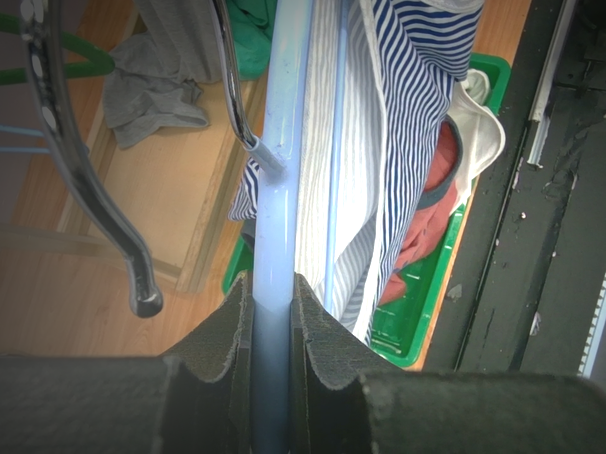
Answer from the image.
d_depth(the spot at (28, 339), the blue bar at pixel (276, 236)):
0.520 metres
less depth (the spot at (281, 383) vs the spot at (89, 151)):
The spot at (281, 383)
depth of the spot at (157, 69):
0.589 metres
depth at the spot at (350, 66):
0.196 metres
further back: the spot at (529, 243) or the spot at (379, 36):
The spot at (529, 243)
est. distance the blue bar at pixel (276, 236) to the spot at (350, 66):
0.116 metres
